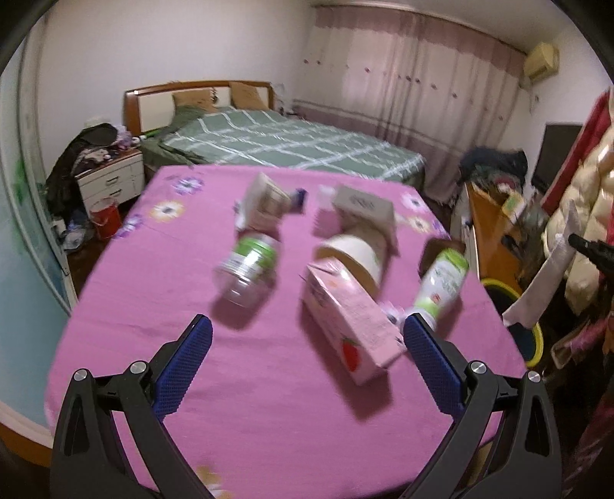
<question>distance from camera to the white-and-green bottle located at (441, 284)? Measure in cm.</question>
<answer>The depth is 24.1 cm.</answer>
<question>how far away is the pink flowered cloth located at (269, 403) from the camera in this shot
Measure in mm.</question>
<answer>Around 168 mm.</answer>
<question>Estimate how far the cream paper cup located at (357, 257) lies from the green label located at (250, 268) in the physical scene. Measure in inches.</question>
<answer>approx 4.4 in</answer>
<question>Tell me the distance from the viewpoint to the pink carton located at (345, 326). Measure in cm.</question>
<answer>Estimated at 19.2 cm.</answer>
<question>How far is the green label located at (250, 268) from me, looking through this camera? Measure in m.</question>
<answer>0.221 m or so.</answer>
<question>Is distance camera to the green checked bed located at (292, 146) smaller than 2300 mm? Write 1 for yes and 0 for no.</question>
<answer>1</answer>
